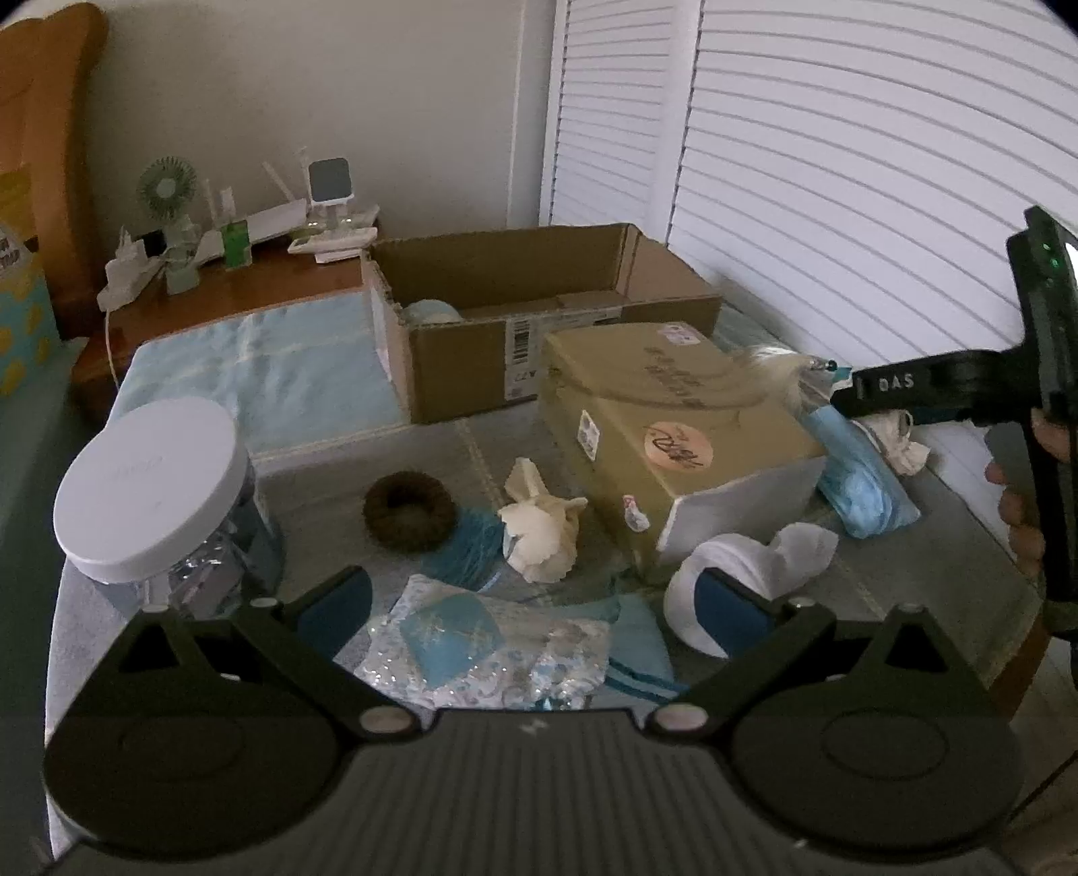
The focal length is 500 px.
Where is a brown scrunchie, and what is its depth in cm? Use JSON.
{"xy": [409, 512], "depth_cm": 23.6}
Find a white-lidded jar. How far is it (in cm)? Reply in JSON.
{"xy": [159, 512], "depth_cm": 14.5}
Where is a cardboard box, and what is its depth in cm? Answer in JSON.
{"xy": [518, 287], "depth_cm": 40.0}
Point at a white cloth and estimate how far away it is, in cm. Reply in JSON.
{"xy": [773, 570], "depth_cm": 18.8}
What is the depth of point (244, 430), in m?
0.28
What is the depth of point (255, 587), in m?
0.19
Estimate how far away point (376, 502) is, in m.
0.23
